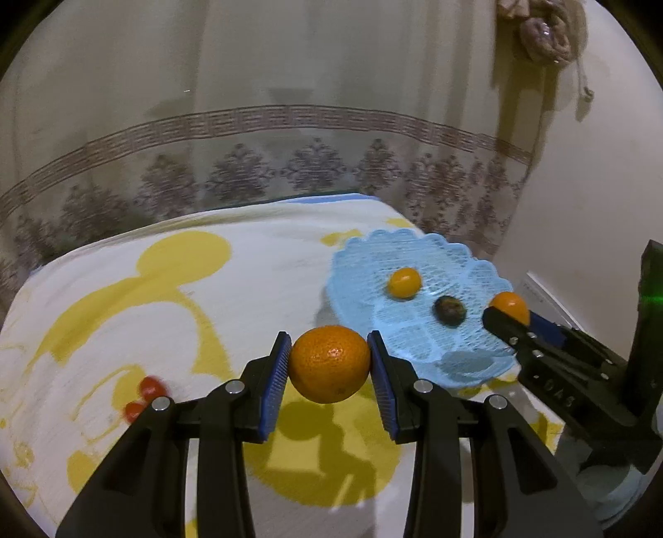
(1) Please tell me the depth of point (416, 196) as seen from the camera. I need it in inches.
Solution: 20.9 inches
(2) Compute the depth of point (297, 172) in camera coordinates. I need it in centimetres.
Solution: 51.0 centimetres
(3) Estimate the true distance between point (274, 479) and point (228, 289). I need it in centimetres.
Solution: 21.5 centimetres
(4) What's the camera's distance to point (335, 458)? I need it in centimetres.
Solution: 16.3 centimetres
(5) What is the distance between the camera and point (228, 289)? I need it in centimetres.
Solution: 28.9 centimetres
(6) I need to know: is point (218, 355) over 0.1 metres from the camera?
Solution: yes
